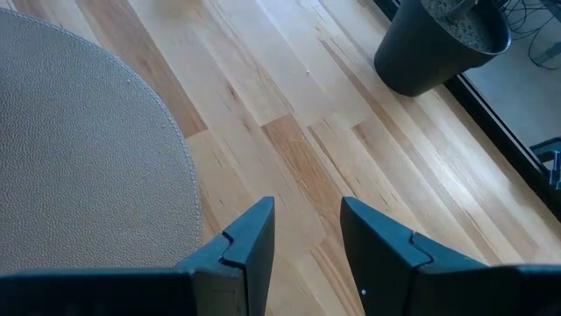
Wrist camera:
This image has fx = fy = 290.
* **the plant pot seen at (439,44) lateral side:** right
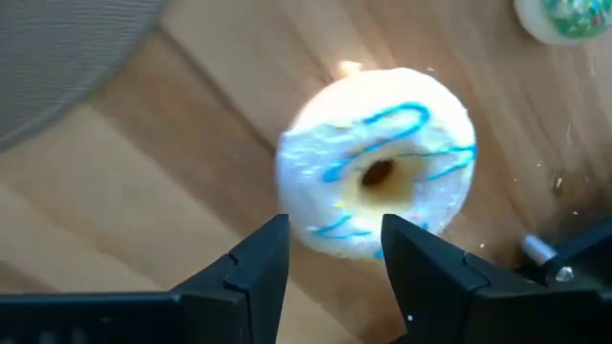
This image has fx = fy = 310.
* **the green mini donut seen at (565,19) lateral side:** right
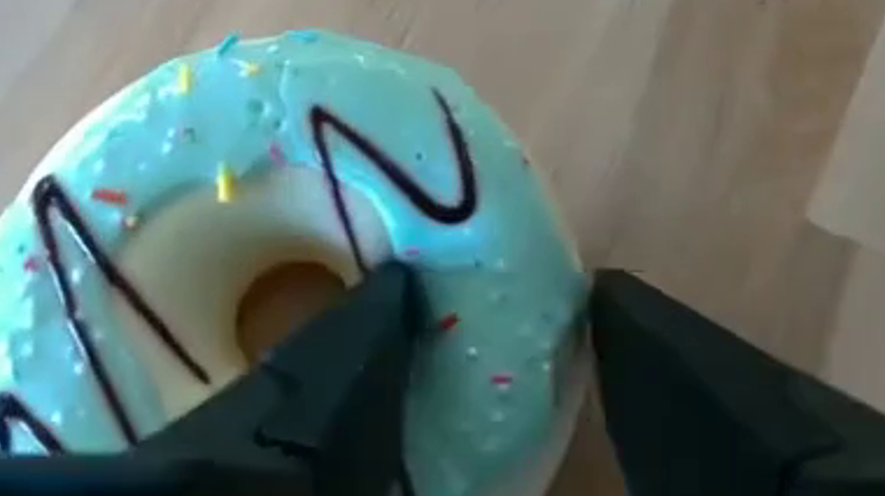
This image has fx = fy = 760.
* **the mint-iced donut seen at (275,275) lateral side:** left
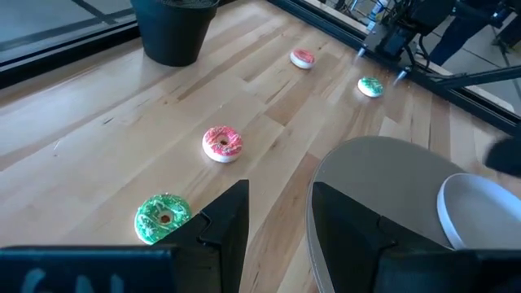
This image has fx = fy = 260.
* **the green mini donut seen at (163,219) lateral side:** left
